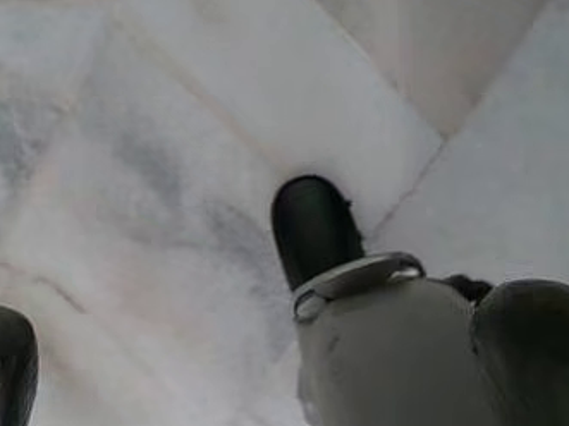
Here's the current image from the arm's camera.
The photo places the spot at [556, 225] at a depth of 61.1 centimeters.
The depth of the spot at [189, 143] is 60.2 centimeters.
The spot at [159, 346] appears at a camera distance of 62.2 centimeters.
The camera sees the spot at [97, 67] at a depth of 59.5 centimeters.
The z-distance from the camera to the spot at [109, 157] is 60.3 centimeters.
